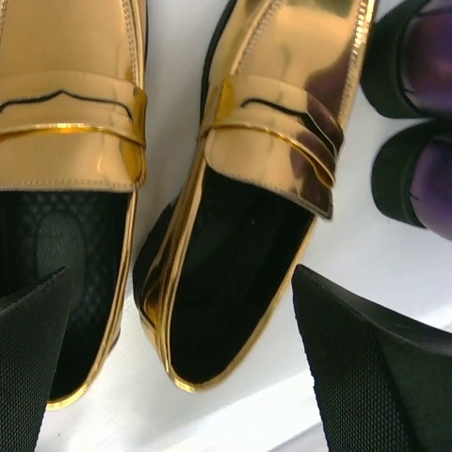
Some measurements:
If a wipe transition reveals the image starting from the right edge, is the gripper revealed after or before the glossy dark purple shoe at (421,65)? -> After.
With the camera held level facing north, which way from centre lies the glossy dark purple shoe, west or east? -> East.
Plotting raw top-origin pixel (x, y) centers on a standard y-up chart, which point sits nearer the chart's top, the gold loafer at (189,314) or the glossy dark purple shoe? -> The gold loafer.
